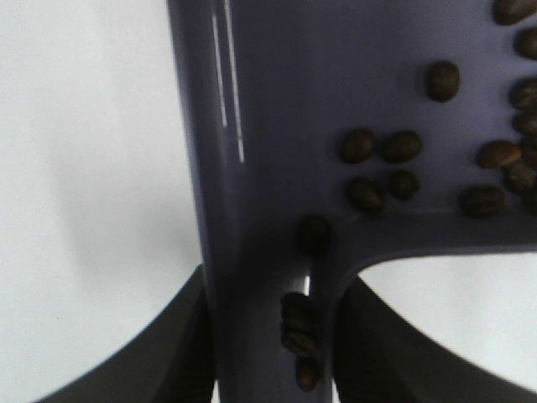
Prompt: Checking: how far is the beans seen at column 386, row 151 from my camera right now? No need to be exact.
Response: The depth is 5 inches.

